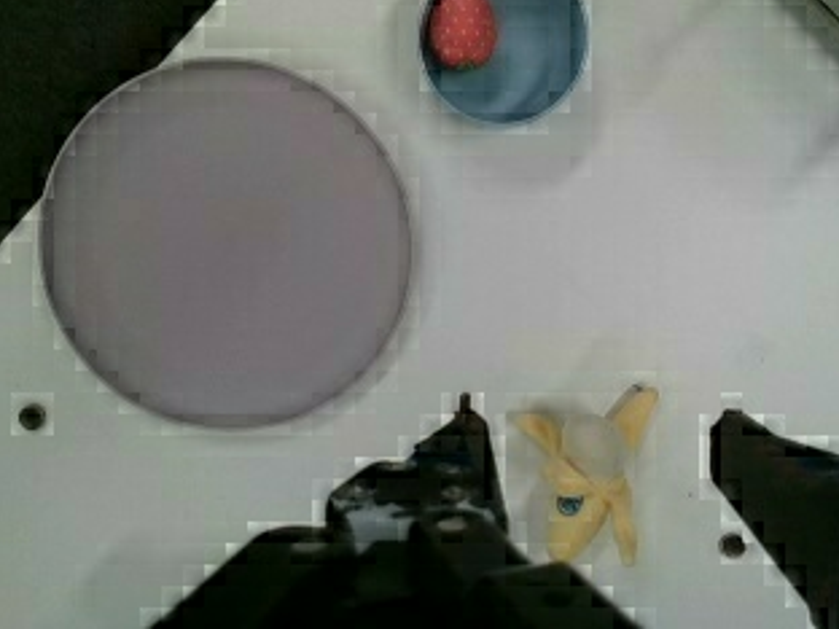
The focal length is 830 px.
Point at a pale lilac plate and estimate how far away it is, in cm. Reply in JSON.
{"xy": [227, 237], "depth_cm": 56.9}
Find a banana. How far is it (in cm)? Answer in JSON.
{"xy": [587, 482], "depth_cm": 57.1}
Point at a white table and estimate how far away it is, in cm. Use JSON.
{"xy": [722, 254], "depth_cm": 58.1}
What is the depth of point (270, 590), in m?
0.093
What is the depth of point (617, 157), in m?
0.579
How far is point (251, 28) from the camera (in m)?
0.575
